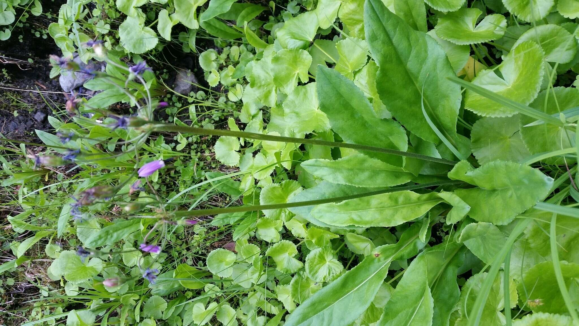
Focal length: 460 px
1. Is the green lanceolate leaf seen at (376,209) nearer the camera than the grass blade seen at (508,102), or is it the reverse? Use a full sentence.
Comparing the green lanceolate leaf seen at (376,209) with the grass blade seen at (508,102), the nearer to the camera is the grass blade.
